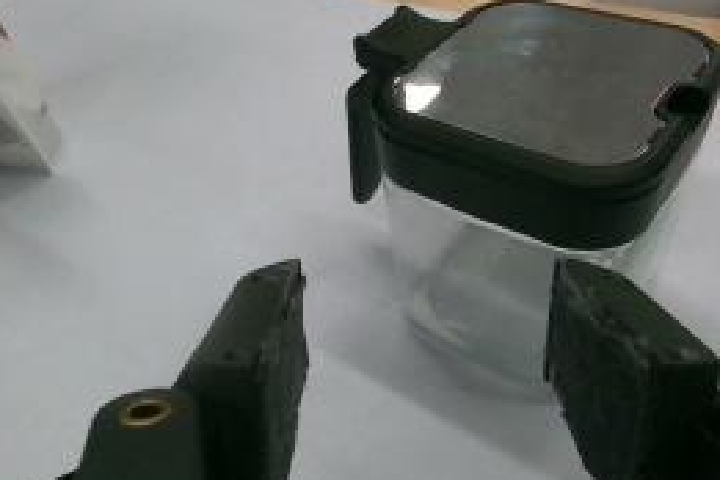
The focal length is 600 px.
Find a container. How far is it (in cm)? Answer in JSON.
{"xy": [533, 106], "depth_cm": 14.1}
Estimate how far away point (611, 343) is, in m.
0.079
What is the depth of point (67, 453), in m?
0.192
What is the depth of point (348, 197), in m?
0.263
